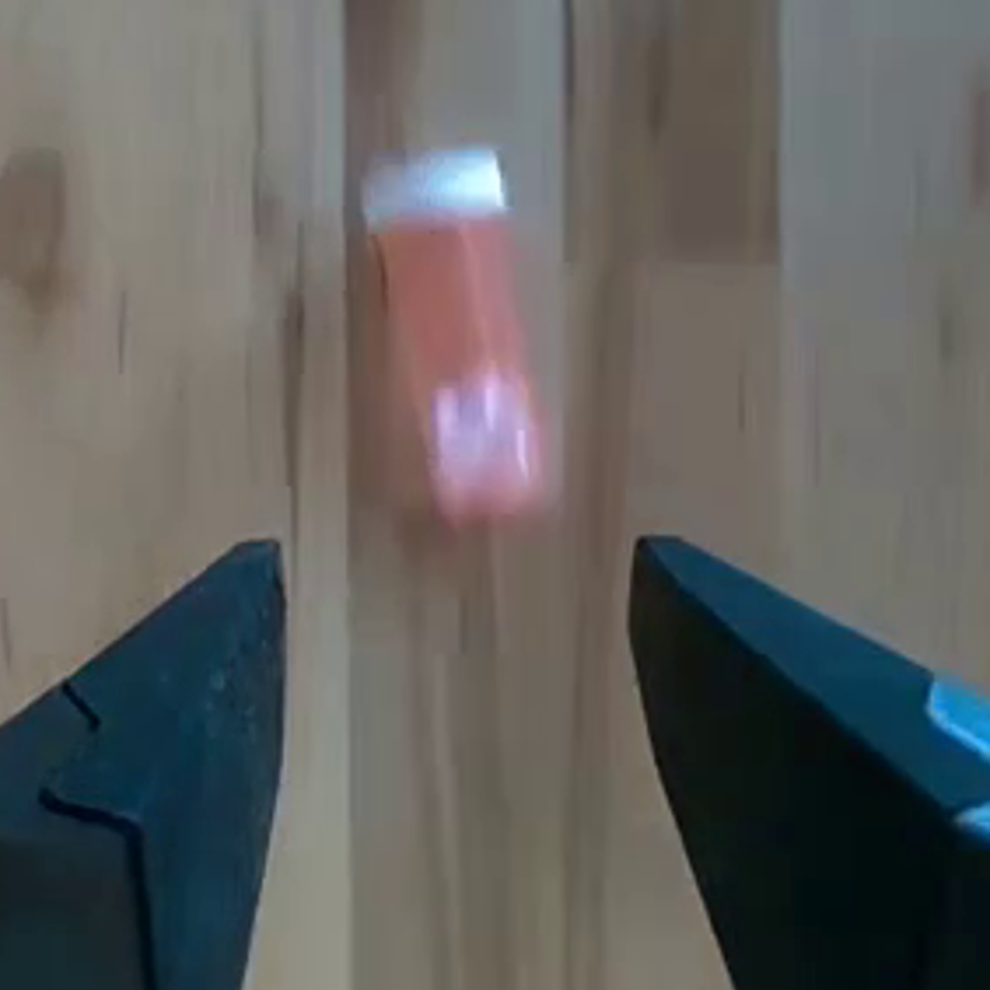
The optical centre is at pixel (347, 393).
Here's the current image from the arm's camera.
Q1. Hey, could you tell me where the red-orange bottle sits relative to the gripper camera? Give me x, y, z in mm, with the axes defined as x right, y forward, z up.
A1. (13, 229, 38)

